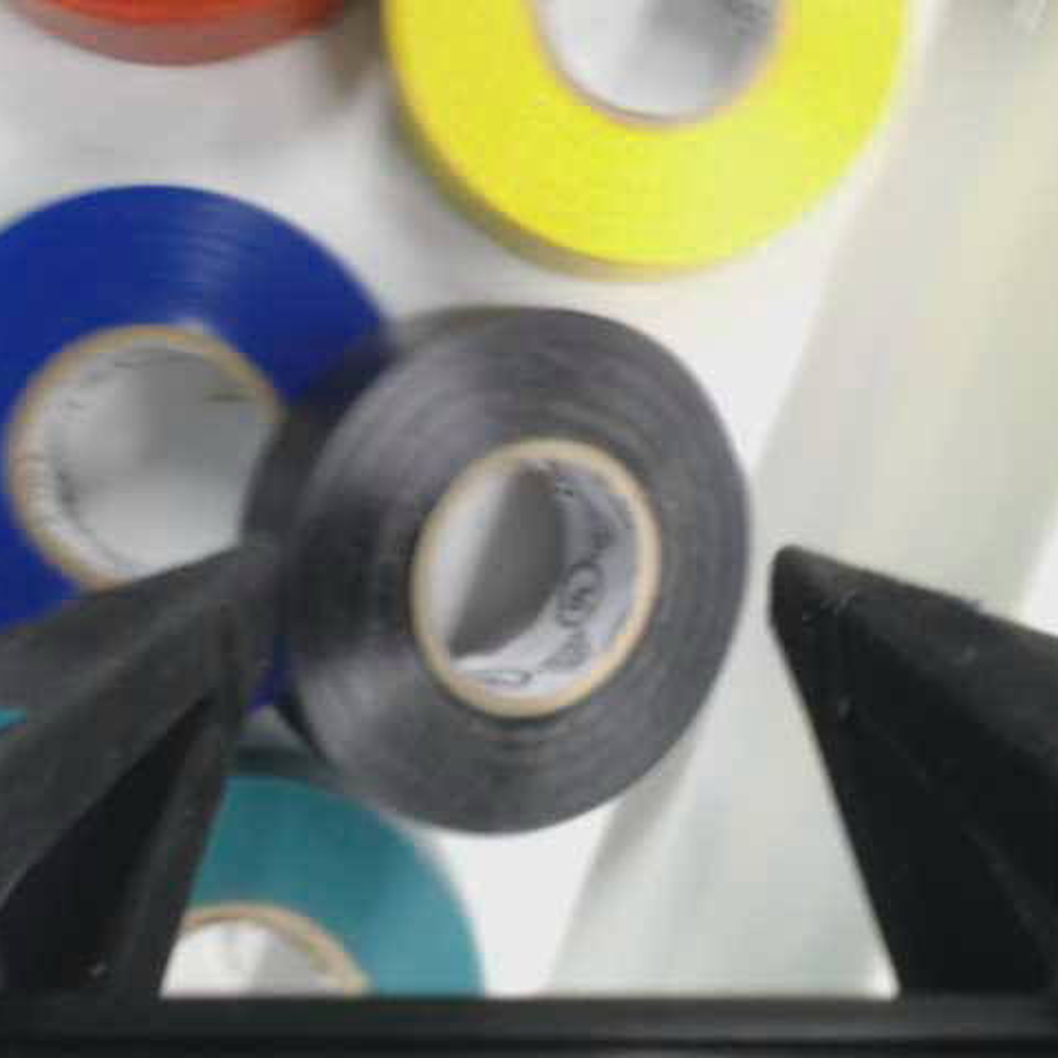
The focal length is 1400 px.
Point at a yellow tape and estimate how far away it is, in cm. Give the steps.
Pixel: (591, 181)
Edges: (419, 134), (867, 134)
Size in the image = 867 - 419 = 448 px
Real size ~ 6.4 cm
Distance from the camera = focal length * real size / size in the image = 1400 * 6.4 / 448 = 20.0 cm
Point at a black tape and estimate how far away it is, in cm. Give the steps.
Pixel: (455, 386)
Edges: (457, 314), (556, 820)
Size in the image = sqrt((556 - 457)**2 + (820 - 314)**2) = 516 px
Real size ~ 7.1 cm
Distance from the camera = focal length * real size / size in the image = 1400 * 7.1 / 516 = 19.3 cm
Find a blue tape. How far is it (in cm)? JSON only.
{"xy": [126, 254], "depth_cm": 19.1}
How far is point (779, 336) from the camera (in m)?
0.22
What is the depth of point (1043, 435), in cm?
19.4
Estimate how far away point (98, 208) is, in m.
0.19
